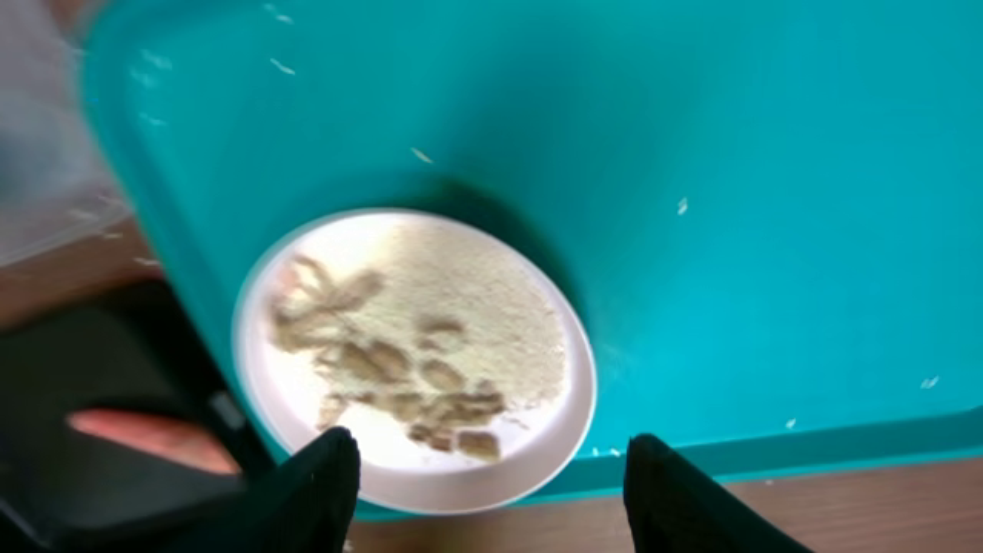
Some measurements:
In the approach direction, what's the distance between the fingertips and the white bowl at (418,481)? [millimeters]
Approx. 145 mm
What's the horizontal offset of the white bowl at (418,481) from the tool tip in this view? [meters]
0.044 m to the left
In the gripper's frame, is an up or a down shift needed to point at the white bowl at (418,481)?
Down
